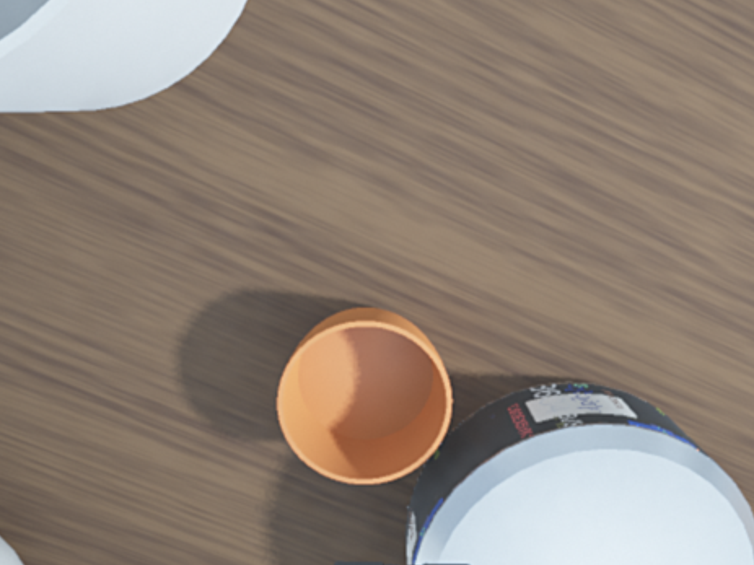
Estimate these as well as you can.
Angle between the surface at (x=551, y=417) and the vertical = 0°
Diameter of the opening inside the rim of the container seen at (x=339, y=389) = 3.8 cm
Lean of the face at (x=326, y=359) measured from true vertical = 90°
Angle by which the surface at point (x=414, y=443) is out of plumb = 5°
